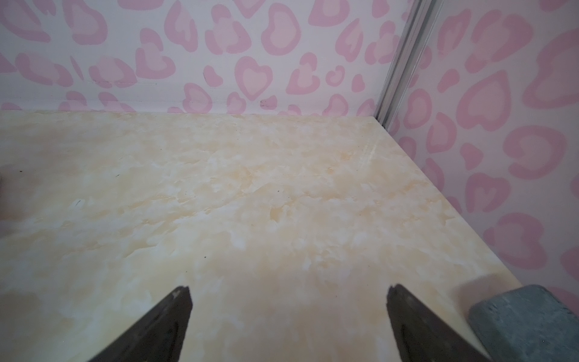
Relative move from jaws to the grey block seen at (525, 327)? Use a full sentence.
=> The arm brings its fingertips to the grey block seen at (525, 327) by translating the gripper 17.3 centimetres to the right, 6.7 centimetres down and 2.7 centimetres forward.
